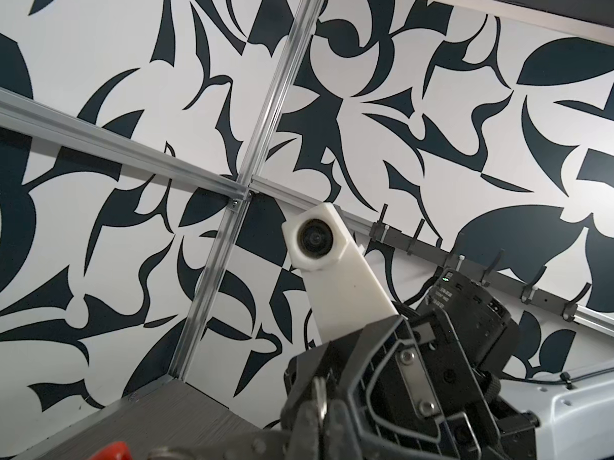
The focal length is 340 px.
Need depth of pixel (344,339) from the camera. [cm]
~18.2 centimeters
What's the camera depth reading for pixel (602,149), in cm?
~63.6 centimeters
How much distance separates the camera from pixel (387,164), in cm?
~73.7 centimeters
